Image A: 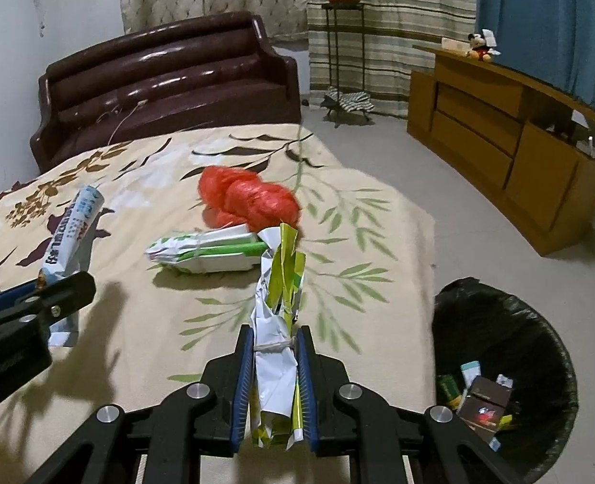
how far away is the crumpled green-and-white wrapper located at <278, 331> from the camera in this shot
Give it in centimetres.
It's roughly 10 centimeters from the lens.
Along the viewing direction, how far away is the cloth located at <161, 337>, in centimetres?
16 centimeters or so.
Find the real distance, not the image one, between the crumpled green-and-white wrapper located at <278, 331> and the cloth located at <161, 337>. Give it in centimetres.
Somewhere around 10 centimeters.
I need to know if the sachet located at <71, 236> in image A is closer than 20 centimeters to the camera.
Yes
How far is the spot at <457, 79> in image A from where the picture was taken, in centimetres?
I'd say 123 centimeters.
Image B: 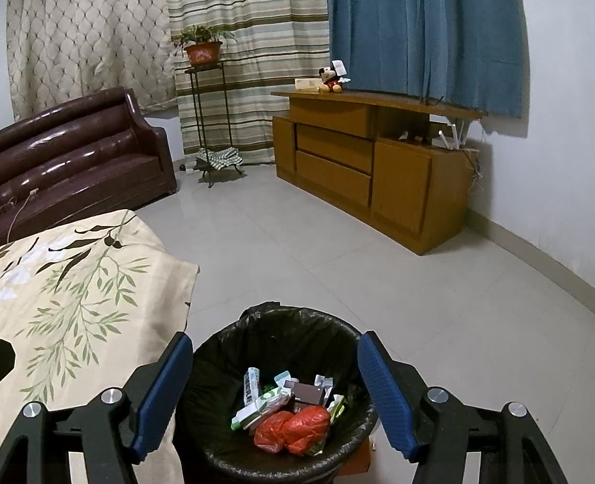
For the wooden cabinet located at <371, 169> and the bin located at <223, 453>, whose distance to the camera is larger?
That's the wooden cabinet.
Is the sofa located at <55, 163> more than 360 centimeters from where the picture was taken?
No
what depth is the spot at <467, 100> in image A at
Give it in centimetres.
125 centimeters.
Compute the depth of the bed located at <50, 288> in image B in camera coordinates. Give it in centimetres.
The camera is 29 centimeters from the bed located at <50, 288> in image B.
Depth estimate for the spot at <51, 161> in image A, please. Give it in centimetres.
It's roughly 131 centimeters from the lens.
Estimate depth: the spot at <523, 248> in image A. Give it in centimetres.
It's 103 centimeters away.
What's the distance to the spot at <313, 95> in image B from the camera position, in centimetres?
Estimated at 146 centimeters.
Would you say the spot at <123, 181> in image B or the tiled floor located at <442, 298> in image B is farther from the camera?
My answer is the spot at <123, 181> in image B.
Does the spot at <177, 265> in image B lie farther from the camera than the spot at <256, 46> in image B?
No
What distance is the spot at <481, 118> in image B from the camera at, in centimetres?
About 126 centimeters.
